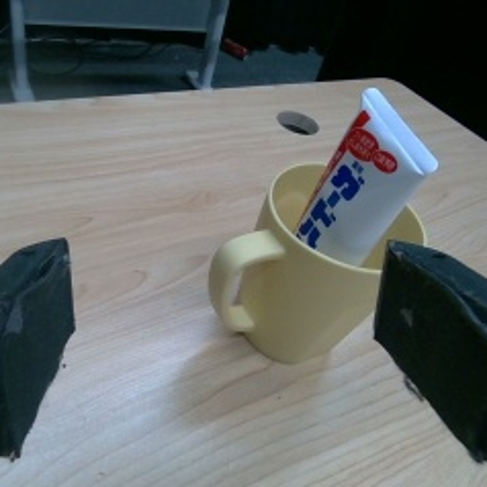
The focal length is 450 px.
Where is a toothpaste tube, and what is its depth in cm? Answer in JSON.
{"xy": [381, 162], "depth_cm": 18.5}
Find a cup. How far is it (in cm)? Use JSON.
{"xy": [303, 297], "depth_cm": 22.9}
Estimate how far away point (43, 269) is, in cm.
8.4
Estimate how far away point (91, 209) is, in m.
0.347
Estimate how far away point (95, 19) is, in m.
1.516
